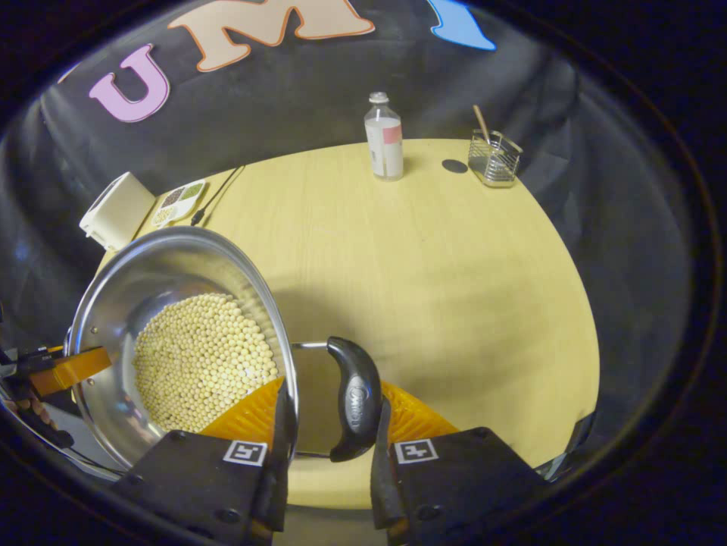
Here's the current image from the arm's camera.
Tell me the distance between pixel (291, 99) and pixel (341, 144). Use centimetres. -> 18.8
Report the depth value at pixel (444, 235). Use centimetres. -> 35.4
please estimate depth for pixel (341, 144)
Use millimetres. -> 535
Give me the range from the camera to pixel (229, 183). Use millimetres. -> 507
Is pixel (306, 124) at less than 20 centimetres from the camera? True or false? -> false
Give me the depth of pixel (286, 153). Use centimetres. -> 53.6
